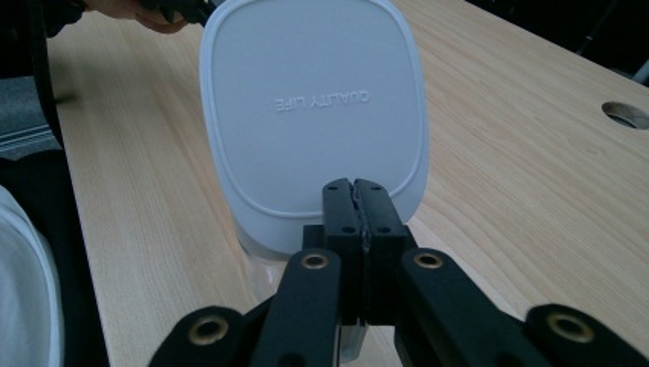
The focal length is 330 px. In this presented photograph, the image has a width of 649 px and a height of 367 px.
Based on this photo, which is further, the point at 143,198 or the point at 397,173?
the point at 143,198

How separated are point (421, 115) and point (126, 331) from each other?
196mm

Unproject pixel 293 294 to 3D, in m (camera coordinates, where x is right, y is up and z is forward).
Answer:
(-0.006, -0.021, 0.062)

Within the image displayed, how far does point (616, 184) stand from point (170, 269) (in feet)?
1.21

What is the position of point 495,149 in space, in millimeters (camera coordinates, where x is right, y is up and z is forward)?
(161, 33, 310)

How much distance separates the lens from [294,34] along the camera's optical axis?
0.10 meters

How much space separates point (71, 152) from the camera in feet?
0.90

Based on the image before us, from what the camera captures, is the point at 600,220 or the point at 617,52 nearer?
the point at 600,220

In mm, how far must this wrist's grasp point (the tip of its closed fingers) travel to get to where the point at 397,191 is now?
25

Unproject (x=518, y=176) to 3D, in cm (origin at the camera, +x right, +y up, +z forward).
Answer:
(17.0, 0.7, 28.8)

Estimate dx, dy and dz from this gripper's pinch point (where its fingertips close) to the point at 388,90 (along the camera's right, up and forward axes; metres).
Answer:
(0.013, 0.040, 0.002)

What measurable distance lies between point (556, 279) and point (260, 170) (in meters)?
0.23

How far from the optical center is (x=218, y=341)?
0.05 m

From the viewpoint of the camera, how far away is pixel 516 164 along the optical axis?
29.8cm

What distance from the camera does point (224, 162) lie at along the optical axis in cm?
10.2

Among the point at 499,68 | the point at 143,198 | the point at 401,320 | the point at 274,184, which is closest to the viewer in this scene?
the point at 401,320

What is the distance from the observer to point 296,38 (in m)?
0.10

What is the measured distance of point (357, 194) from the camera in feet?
0.34

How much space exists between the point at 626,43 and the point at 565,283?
2142 mm

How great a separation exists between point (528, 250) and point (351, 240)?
0.22m

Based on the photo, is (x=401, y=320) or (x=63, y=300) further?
(x=63, y=300)

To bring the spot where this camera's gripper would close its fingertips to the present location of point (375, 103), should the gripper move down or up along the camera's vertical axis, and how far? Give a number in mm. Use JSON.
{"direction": "up", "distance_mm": 36}

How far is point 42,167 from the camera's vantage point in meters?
0.28

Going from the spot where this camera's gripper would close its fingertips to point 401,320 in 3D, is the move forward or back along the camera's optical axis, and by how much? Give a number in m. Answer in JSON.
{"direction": "back", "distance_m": 0.037}

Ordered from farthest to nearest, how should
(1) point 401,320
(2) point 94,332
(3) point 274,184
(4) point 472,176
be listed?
1. (4) point 472,176
2. (2) point 94,332
3. (3) point 274,184
4. (1) point 401,320

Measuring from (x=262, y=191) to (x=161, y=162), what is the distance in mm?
200

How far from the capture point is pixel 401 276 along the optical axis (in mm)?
71
